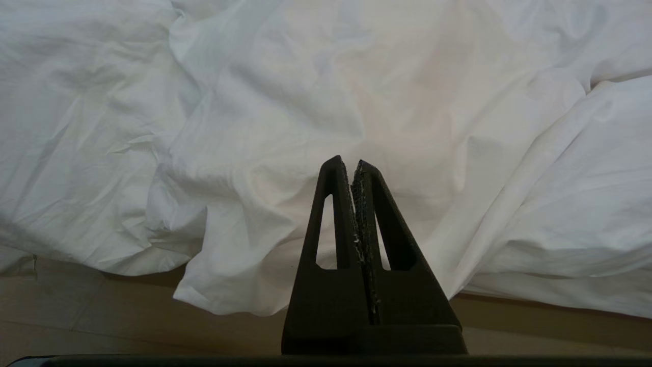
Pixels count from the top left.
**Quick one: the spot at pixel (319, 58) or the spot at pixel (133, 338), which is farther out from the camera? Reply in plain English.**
My answer is the spot at pixel (133, 338).

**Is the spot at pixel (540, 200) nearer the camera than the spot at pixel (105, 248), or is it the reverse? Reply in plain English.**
Pretty sure it's the spot at pixel (540, 200).

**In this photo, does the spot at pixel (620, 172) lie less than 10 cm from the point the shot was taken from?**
No.

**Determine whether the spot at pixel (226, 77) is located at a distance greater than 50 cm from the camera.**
No.

